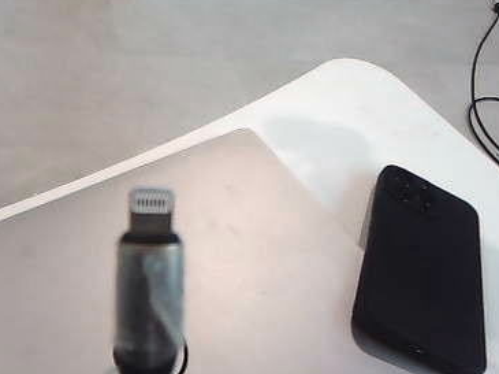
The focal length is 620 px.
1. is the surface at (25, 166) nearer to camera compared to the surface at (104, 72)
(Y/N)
Y.
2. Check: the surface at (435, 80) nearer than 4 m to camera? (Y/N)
Y.
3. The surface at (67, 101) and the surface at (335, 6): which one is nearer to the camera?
That would be the surface at (67, 101).
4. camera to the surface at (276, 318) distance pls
Looks like 0.37 m.
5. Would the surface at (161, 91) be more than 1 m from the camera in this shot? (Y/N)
Y.
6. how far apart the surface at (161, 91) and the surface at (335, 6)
It comes to 0.75 m.
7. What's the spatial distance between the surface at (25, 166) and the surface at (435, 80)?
Around 1.19 m, point to point.
